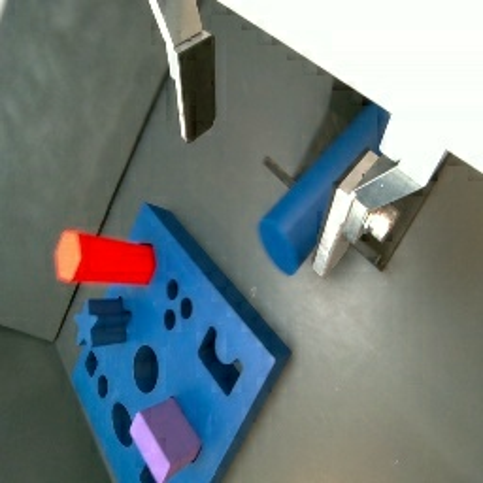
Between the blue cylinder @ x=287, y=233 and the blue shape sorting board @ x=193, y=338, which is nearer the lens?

blue cylinder

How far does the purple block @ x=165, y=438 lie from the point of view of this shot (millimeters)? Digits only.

286

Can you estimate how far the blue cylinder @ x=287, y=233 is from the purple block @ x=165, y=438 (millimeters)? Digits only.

198

